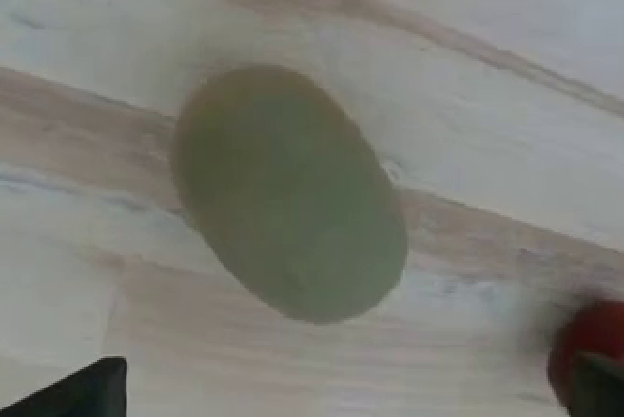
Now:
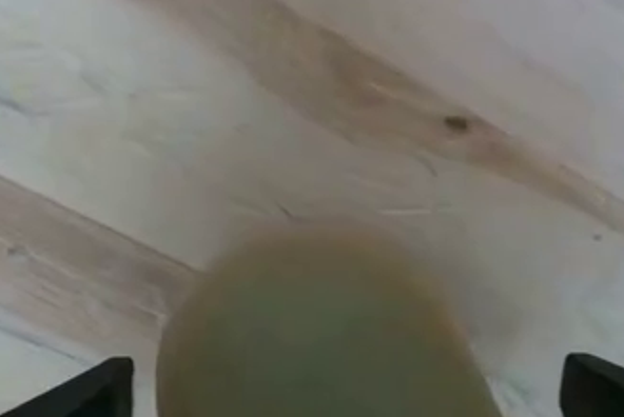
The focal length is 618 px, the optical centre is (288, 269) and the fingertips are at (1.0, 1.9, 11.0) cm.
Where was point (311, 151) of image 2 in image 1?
[233, 23]
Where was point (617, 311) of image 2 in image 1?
[443, 96]
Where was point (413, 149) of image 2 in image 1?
[296, 10]
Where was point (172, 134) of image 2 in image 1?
[140, 26]
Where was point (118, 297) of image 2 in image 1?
[124, 148]
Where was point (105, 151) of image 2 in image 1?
[97, 45]
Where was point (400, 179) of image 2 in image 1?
[293, 31]
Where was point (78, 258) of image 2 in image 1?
[93, 125]
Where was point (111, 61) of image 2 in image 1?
out of view
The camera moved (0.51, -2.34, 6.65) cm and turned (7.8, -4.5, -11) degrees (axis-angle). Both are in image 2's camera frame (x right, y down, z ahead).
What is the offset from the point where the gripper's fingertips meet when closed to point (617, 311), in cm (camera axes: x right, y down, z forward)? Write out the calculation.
Match in image 1: (443, 96)
Lens distortion: small
Without the rotation = (443, 96) rotated by (-7.8, 4.5, 11) degrees = (513, 217)
Shift in x = 513 − 617 = -104 px
Pixels from centre = 513 − 288 = 225 px
Depth = (focal length × move right − pixels from centre × move ahead) ÷ shift = (618 × 0.51 − 225 × 6.65) ÷ (-104) = (315.18 − 1496.25) ÷ (-104) = -1181.07 ÷ (-104) = 11.4 cm
Right of the camera = (x − centre x) × depth ÷ focal length = (617 − 288) × 11.4 ÷ 618 = 6.1 cm
Down from the camera = (y − centre y) × depth ÷ focal length = (311 − 269) × 11.4 ÷ 618 = 0.8 cm
From the fingertips = (right, down, depth) − fingertips = (6.1, 0.8, 11.4) − (1.0, 1.9, 11.0) = (5.1, -1.1, 0.4) cm
If I closed now, would that point be between the fingertips? no
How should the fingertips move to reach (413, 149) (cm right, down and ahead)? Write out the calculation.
Match in image 1: (296, 10)
Lens distortion: small
Without the rotation = (296, 10) rotated by (-7.8, 4.5, 11) degrees = (383, 113)
Shift in y = 113 − 149 = -36 px
Pixels from centre = 113 − 269 = -156 px
Depth = (focal length × move down − pixels from centre × move ahead) ÷ shift = (618 × (-2.34) − (-156) × 6.65) ÷ (-36) = (-1446.12 − (-1037.4)) ÷ (-36) = -408.72 ÷ (-36) = 11.4 cm
Right of the camera = (x − centre x) × depth ÷ focal length = (413 − 288) × 11.4 ÷ 618 = 2.3 cm
Down from the camera = (y − centre y) × depth ÷ focal length = (149 − 269) × 11.4 ÷ 618 = -2.2 cm
From the fingertips = (right, down, depth) − fingertips = (2.3, -2.2, 11.4) − (1.0, 1.9, 11.0) = (1.3, -4.1, 0.4) cm
If I closed now, would that point be between the fingertips? no
